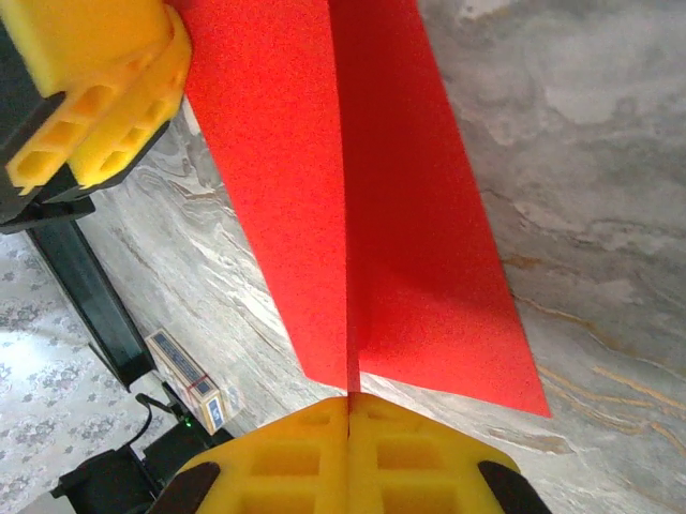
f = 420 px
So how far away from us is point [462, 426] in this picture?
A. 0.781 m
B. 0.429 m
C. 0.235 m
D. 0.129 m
D.

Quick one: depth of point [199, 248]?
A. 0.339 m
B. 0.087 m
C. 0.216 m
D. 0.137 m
C.

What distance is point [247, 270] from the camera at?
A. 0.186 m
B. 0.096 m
A.

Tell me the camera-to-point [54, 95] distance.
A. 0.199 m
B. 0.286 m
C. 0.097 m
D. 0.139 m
C.

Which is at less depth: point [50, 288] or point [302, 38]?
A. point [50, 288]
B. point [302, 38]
B.

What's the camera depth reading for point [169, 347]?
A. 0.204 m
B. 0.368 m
B.

